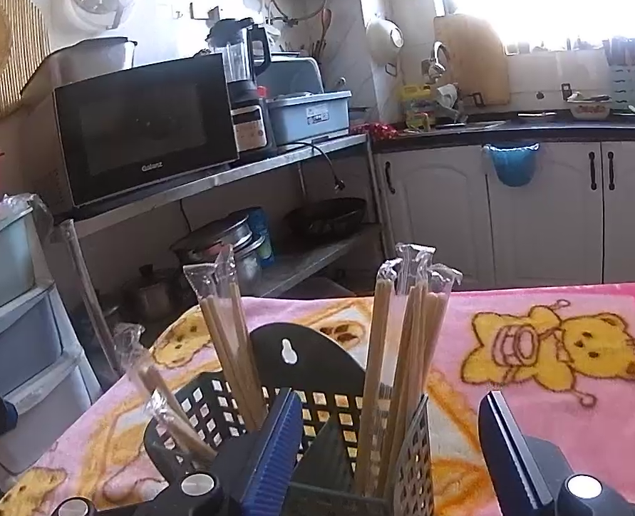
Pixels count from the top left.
Find the depth of the point at (328, 121). (in centimetres) Return JSON.
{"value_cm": 152.8}
Roughly how far is the point at (328, 121) from the point at (73, 351) in the actual scene (centimetres)? Return JSON.
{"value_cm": 112.6}
Distance from camera to the point at (426, 140): does it exceed 100 centimeters? Return JSON.
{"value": true}
Camera-to-point at (73, 351) range (centimetres)? Return JSON.
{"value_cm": 83.2}
How far does the camera sit from the point at (229, 475) (centimetres)? Return JSON.
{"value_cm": 8.2}
